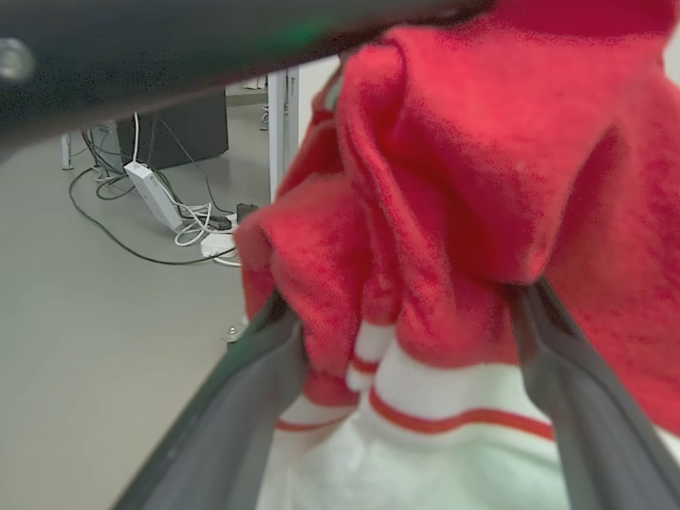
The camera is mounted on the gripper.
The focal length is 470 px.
How far off is pixel column 585, row 360 from pixel column 216, row 137, in centimeters? A rough figure will do. Tell me briefly.
Answer: Looks like 243 centimeters.
How far off is pixel column 65, row 472 from pixel column 132, row 349, in centimeters? A rough figure will do. Tell me briefly.
Answer: Looks like 29 centimeters.
How far off is pixel column 174, row 351 from pixel column 135, row 426, in centimeters? A rough figure will do. Tell me briefly.
Answer: Looks like 19 centimeters.
Is pixel column 135, row 426 farther from the camera than pixel column 174, row 351? Answer yes or no.
Answer: No
How far back is pixel column 216, row 137 relative to pixel column 65, row 472, as seen by the camera, in centimeters? A rough figure will do. Tell me briefly.
Answer: It's 162 centimeters farther away.
i need the depth for pixel column 181, row 264
In centimeters, please. A rough figure will do. Tell me briefly.
Answer: Roughly 129 centimeters from the viewpoint.
